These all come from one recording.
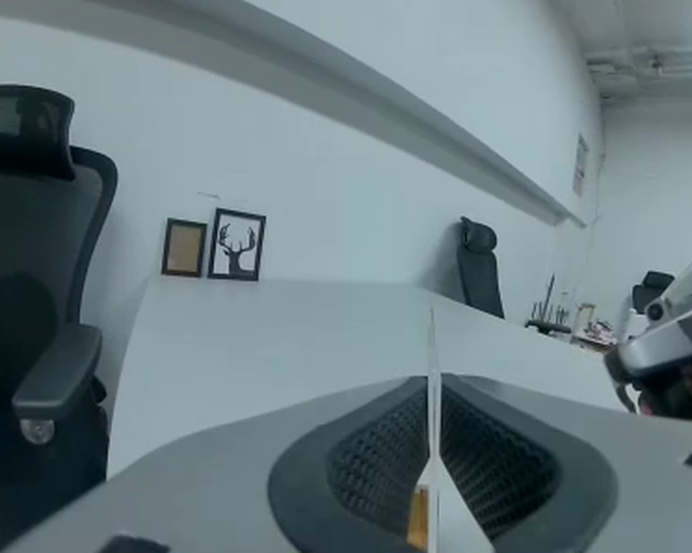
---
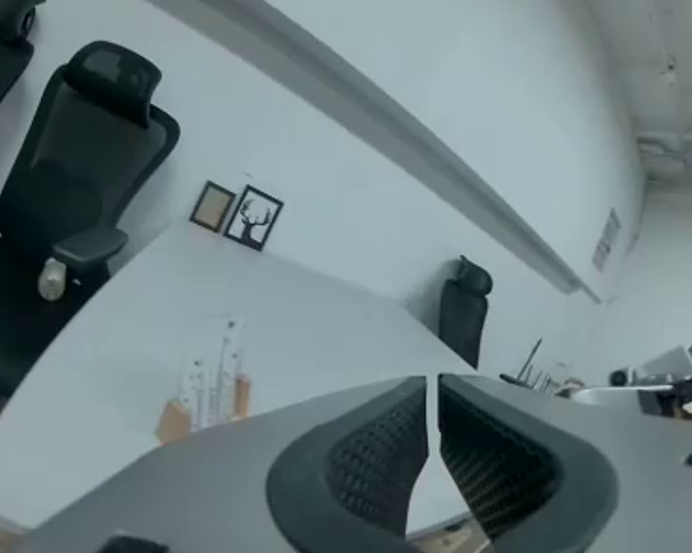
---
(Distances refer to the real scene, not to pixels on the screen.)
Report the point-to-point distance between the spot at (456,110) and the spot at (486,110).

Roughly 0.171 metres in a straight line.

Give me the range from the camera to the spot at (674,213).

Approximately 1.509 metres.

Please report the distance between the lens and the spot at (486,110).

That's 0.964 metres.

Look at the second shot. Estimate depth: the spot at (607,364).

Its depth is about 1.864 metres.

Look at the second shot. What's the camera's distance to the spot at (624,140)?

Roughly 1.386 metres.

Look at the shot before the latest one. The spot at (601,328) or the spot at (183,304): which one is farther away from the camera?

The spot at (601,328) is the more distant one.

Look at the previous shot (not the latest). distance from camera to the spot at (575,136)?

1.562 metres.

